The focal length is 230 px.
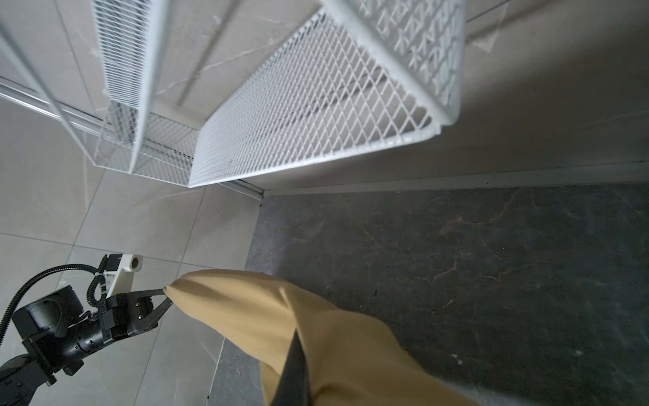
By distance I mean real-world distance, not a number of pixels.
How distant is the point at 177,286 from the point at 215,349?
23.52 inches

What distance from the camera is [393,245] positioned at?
1.266 ft

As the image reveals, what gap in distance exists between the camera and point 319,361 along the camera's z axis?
71mm

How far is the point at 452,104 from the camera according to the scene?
73 millimetres

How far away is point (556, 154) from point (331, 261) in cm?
36.4

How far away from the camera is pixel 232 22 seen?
20.1 cm

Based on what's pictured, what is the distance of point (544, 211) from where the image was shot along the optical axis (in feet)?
0.857

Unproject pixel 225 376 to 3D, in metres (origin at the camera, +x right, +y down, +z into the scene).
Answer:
(-0.247, 0.466, 0.654)

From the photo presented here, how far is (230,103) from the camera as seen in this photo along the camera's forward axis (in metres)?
0.307

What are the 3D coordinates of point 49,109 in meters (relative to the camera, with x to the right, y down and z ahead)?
(-0.603, -0.203, 0.522)

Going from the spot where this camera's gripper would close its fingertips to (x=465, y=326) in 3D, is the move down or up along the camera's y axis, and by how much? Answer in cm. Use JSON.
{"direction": "down", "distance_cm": 9.5}

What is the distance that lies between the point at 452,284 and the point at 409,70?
329 mm

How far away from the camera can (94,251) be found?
59.0 cm

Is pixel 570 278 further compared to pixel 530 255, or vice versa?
pixel 530 255

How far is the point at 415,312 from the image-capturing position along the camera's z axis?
33.2 centimetres

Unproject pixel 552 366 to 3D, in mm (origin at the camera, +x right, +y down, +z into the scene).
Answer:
(239, 152, 226)

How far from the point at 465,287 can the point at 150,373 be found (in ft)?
2.820

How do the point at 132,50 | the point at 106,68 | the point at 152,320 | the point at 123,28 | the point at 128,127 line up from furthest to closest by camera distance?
the point at 152,320 > the point at 128,127 > the point at 106,68 > the point at 132,50 > the point at 123,28

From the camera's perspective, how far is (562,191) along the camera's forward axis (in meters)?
0.255

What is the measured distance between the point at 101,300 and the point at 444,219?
57.5 centimetres

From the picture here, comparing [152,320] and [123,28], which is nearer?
[123,28]

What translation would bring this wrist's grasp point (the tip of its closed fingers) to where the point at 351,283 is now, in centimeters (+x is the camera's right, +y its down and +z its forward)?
(7.5, 9.1, 33.5)

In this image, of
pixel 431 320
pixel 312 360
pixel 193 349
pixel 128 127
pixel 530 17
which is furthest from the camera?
pixel 193 349

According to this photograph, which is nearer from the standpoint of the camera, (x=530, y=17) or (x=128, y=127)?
(x=530, y=17)

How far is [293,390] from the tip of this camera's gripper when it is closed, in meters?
0.034

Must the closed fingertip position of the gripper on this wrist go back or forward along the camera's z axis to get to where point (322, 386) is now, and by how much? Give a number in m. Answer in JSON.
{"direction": "back", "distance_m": 0.033}

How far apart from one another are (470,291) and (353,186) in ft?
0.891
